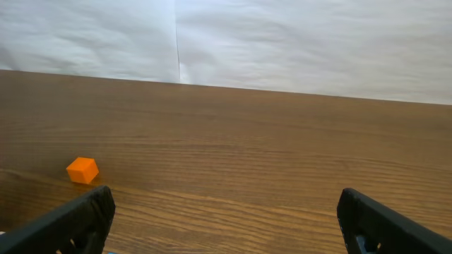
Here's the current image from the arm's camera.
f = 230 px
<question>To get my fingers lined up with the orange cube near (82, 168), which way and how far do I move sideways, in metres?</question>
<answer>From here, 0.204 m to the left.</answer>
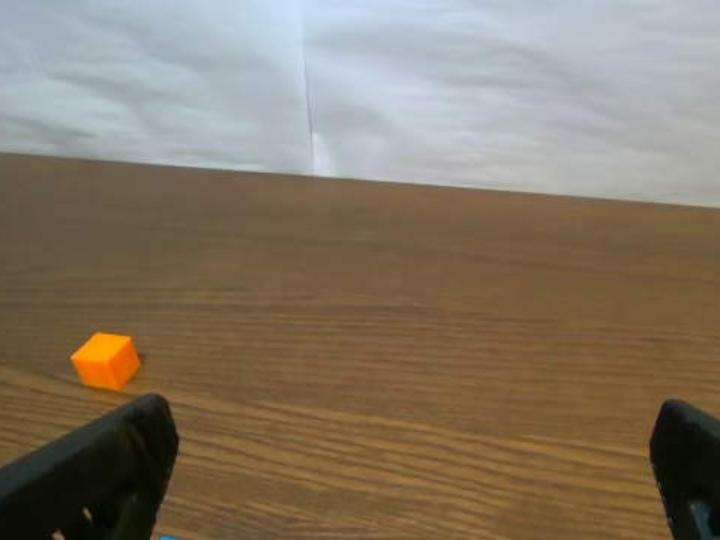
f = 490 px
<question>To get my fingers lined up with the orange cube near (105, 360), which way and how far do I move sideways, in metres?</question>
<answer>From here, 0.205 m to the left.</answer>
